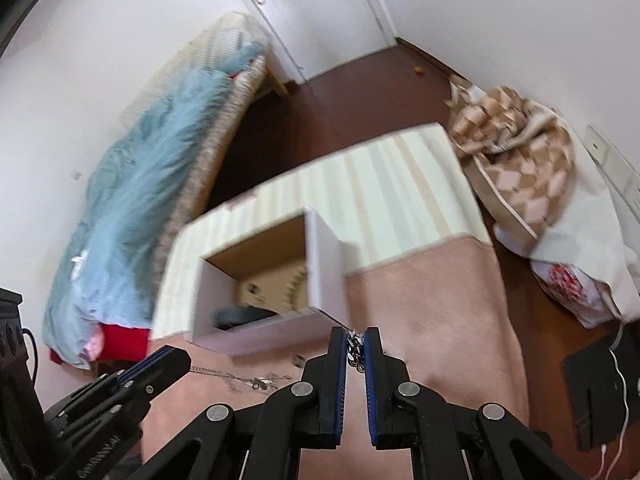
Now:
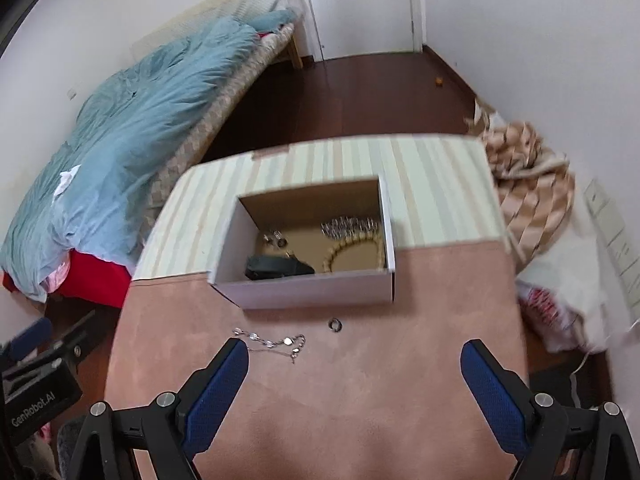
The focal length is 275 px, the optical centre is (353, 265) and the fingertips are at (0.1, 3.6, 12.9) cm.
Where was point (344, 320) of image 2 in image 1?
[306, 354]
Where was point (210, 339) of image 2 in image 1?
[209, 384]
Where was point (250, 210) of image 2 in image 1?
[220, 265]
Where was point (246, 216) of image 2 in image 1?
[217, 272]
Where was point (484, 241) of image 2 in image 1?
[445, 242]
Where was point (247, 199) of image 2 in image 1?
[212, 258]
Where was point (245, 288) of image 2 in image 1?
[216, 339]
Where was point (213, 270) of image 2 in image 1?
[189, 329]
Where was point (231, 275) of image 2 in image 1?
[205, 330]
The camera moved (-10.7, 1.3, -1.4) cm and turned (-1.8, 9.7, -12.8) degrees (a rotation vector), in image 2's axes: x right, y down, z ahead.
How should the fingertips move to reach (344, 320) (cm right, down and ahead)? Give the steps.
Match in image 1: (306, 354)
Lens distortion: small
With the camera's turn undone = (306, 354) rotated by (1.8, -9.7, 12.8) degrees = (238, 330)
Disparity in x = 238 - 344 = -106 px
Pixels from centre = 238 - 353 = -115 px
Depth = (focal length * move right - pixels from centre * move ahead) / disparity = (275 * (-10.7) - (-115) * (-1.4)) / (-106) = (-2942.5 - 161) / (-106) = -3103.5 / (-106) = 29.3 cm
Right of the camera = (x - centre x) * depth / focal length = (344 - 353) * 29.3 / 275 = -1.0 cm
Down from the camera = (y - centre y) * depth / focal length = (320 - 265) * 29.3 / 275 = 5.9 cm
Offset = (right, down, depth) - fingertips = (-1.0, 5.9, 29.3) - (0.1, 3.6, 12.9) = (-1.1, 2.3, 16.4) cm
Would closing now pinch that exact spot? no
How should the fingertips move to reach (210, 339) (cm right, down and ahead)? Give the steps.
Match in image 1: (209, 384)
Lens distortion: too large to triangulate
Depth: about 29.5 cm
Right of the camera: about -17.5 cm
Down from the camera: about 9.0 cm
Offset = (right, down, depth) - fingertips = (-17.5, 9.0, 29.5) - (0.1, 3.6, 12.9) = (-17.6, 5.4, 16.6) cm
Would closing now pinch that exact spot? no
